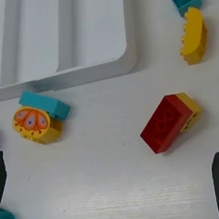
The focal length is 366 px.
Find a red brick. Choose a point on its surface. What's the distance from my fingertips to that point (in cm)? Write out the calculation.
Where the fingertips would meet: at (106, 162), depth ≈ 14.9 cm
Red brick: at (168, 123), depth ≈ 41.2 cm
Forward = object depth - fingertip depth = 41.2 - 14.9 = 26.3 cm
Right of the fingertips ≈ 5.9 cm
Down from the fingertips ≈ -1.0 cm
Straight-line distance = √(forward² + right² + down²) = √(26.3² + 5.9² + (-1.0)²) = 27.0 cm
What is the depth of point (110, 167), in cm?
46.0
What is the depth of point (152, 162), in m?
0.440
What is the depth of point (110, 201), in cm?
44.8
